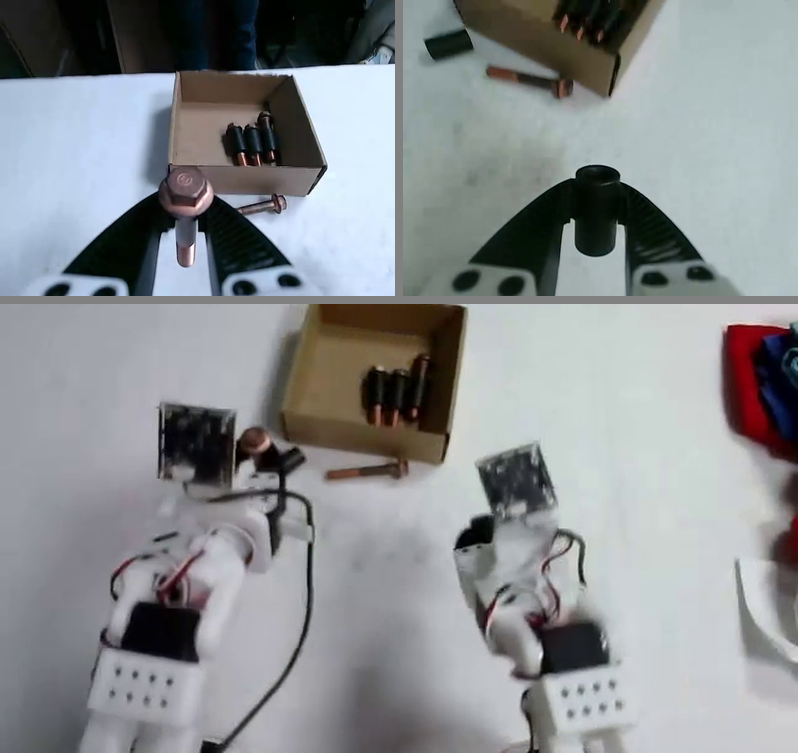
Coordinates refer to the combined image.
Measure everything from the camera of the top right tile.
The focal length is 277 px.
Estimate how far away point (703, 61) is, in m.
0.273
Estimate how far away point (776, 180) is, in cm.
23.5
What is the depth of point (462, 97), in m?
0.235
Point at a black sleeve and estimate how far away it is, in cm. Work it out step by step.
Pixel: (596, 229)
Opposite edges: (599, 256), (601, 166)
Size in the image = √((601 − 599)² + (256 − 166)²) = 90 px
True size ≈ 4.4 cm
Depth = focal length × true size ÷ size in the image = 277 × 4.4 ÷ 90 = 13.5 cm
